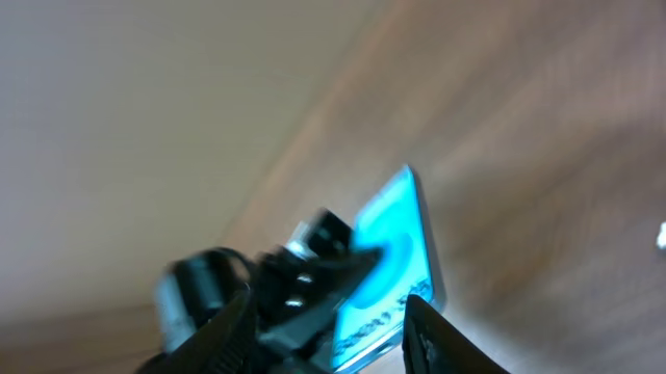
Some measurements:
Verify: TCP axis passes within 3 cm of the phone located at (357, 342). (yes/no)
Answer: no
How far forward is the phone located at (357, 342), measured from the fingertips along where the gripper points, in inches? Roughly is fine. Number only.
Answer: 2
